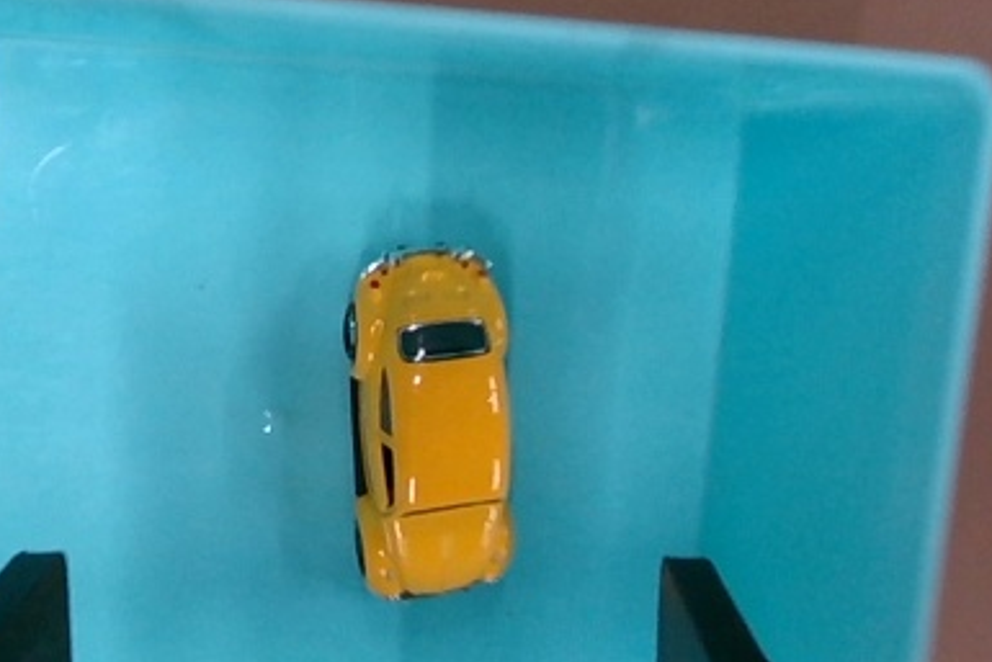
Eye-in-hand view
Sideways, where's the car compared to the fingertips in centimetres?
right by 1.0 cm

